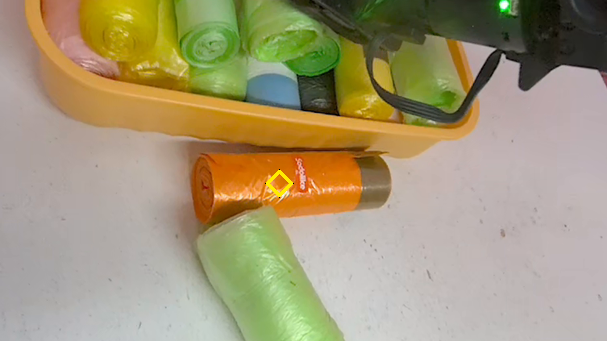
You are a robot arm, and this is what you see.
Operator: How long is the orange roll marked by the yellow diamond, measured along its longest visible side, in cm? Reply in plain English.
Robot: Best guess, 15 centimetres.
